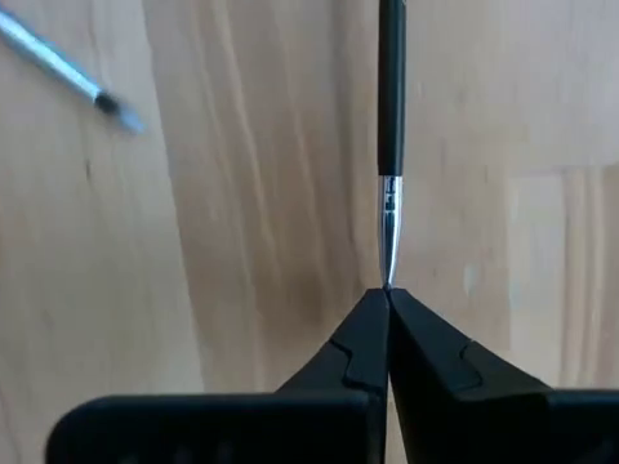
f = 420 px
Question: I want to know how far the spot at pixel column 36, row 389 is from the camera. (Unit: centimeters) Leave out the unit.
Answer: 11.7

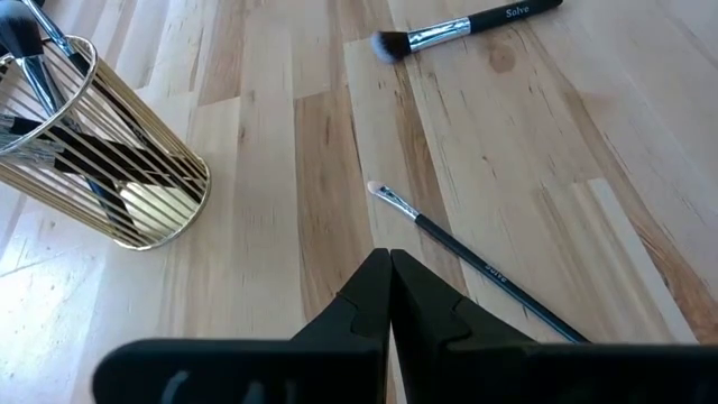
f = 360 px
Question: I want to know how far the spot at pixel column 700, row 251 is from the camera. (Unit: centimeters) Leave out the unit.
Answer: 16.7

